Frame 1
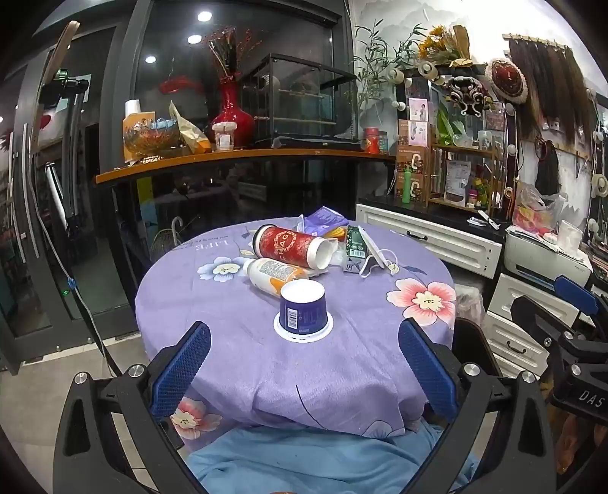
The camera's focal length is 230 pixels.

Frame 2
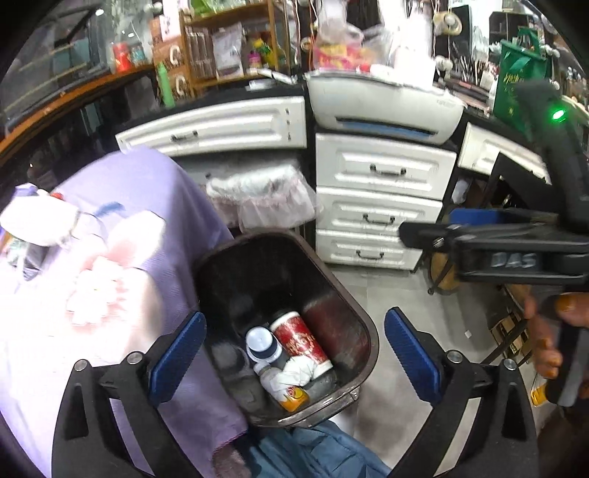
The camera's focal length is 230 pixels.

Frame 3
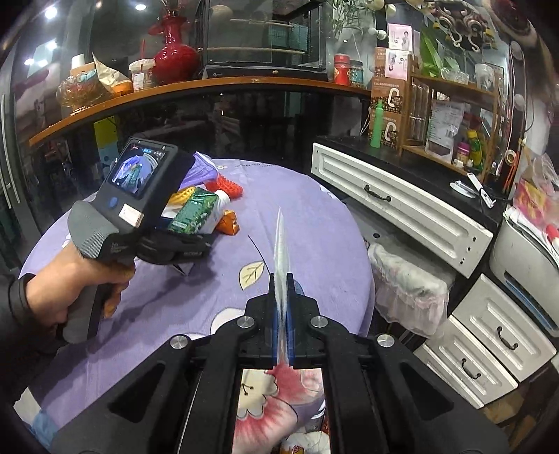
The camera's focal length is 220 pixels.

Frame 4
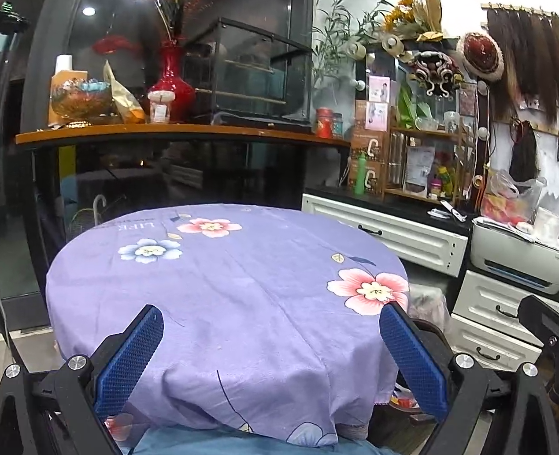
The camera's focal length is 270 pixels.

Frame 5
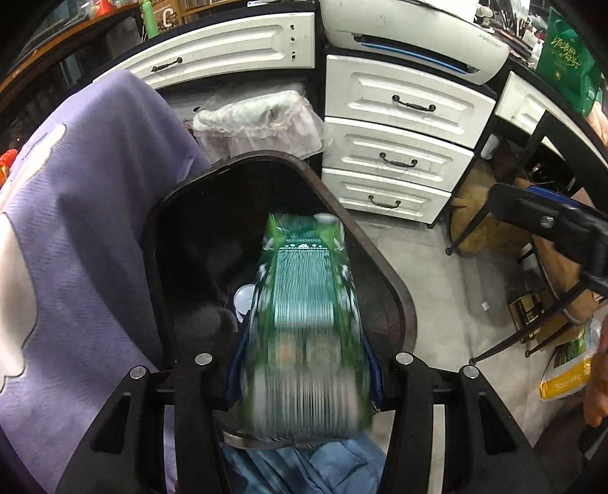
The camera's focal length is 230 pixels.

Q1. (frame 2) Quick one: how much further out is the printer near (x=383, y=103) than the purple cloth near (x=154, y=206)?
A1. I'd say 240 mm.

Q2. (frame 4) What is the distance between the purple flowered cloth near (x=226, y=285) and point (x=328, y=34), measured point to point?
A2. They're about 1642 mm apart.

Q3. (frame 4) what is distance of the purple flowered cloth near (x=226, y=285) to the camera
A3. Maybe 411 mm.

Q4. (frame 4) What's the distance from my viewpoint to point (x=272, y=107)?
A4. Roughly 1237 mm.

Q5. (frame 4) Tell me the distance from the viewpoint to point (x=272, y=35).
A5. Roughly 1088 mm from the viewpoint.

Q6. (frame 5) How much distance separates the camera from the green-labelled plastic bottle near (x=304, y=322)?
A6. Approximately 86 mm.

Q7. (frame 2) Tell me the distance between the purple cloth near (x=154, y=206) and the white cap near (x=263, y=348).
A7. My estimate is 411 mm.

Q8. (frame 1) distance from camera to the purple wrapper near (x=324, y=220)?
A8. Its depth is about 614 mm.

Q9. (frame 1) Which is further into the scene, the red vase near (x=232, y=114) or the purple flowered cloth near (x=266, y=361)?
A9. Probably the red vase.

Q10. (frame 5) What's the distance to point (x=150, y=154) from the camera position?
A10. 183 mm from the camera.

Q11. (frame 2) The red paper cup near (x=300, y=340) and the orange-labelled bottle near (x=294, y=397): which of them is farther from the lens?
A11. The red paper cup is the more distant one.

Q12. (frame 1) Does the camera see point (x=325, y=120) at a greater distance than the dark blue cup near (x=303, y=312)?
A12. Yes

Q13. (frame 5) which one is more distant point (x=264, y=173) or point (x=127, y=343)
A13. Probably point (x=264, y=173).

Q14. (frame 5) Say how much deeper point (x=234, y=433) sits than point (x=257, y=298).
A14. Approximately 35 mm.

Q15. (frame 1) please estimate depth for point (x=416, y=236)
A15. Depth: 961 mm.

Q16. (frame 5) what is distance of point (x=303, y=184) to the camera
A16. 256 mm or so.

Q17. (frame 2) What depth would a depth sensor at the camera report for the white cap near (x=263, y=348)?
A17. It's roughly 487 mm from the lens.

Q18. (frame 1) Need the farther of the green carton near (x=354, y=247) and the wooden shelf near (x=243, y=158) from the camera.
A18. I think the wooden shelf.

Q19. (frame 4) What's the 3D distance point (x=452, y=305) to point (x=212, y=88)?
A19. Estimated: 1287 mm.

